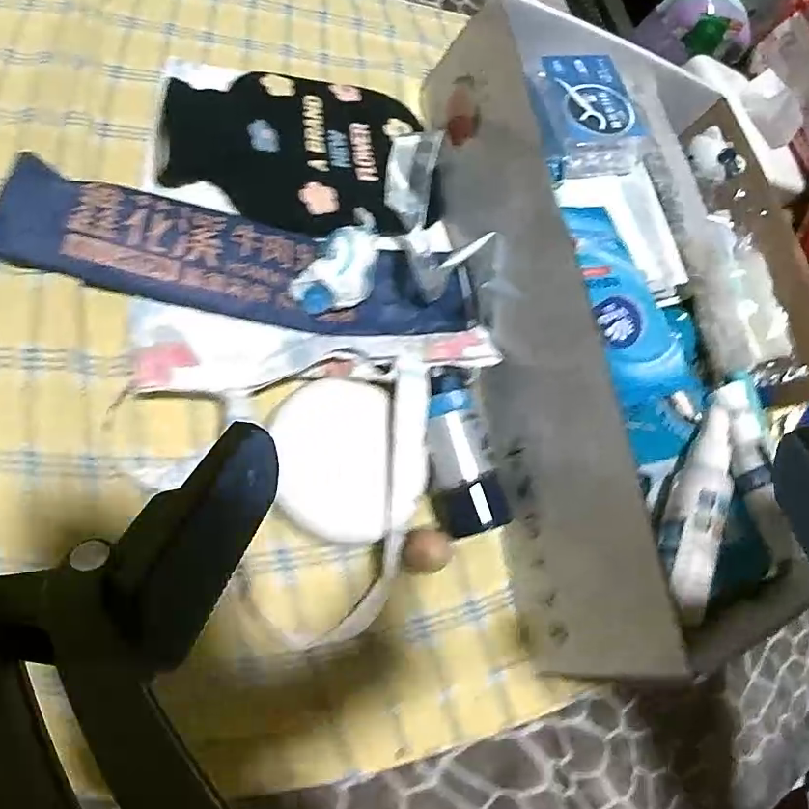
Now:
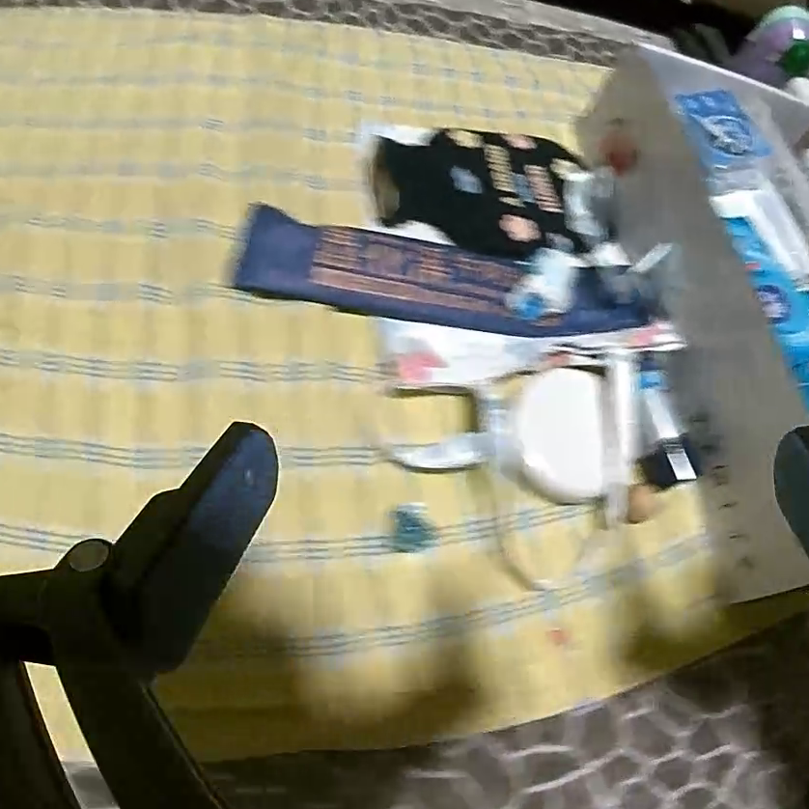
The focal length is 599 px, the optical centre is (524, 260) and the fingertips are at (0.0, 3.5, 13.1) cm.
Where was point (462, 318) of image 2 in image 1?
[231, 305]
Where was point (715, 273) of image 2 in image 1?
[548, 277]
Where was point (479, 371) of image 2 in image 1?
[237, 375]
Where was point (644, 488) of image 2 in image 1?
[434, 532]
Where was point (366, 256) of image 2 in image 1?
[128, 222]
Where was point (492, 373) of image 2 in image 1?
[253, 379]
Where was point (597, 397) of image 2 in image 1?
[384, 417]
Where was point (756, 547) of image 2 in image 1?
[565, 614]
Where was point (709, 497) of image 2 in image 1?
[520, 549]
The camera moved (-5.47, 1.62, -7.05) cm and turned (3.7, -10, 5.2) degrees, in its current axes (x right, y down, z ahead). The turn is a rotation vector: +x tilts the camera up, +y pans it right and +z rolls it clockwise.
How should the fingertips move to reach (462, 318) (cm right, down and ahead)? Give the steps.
In image 1: (231, 305)
Lens distortion: too large to triangulate
Depth ~ 35.6 cm
Right of the camera = (x - centre x) * depth / focal length = (462 - 524) * 35.6 / 599 = -3.7 cm
Down from the camera = (y - centre y) * depth / focal length = (318 - 260) * 35.6 / 599 = 3.4 cm
From the fingertips = (right, down, depth) - fingertips = (-3.7, 3.4, 35.6) - (0.0, 3.5, 13.1) = (-3.7, -0.1, 22.5) cm
Would the fingertips close on that exact spot? no
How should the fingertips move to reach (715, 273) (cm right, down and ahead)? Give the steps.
In image 1: (548, 277)
Lens distortion: too large to triangulate
Depth ~ 35.3 cm
Right of the camera ~ 11.7 cm
Down from the camera ~ 0.8 cm
From the fingertips = (right, down, depth) - fingertips = (11.7, 0.8, 35.3) - (0.0, 3.5, 13.1) = (11.7, -2.7, 22.2) cm
Would the fingertips close on that exact spot? no
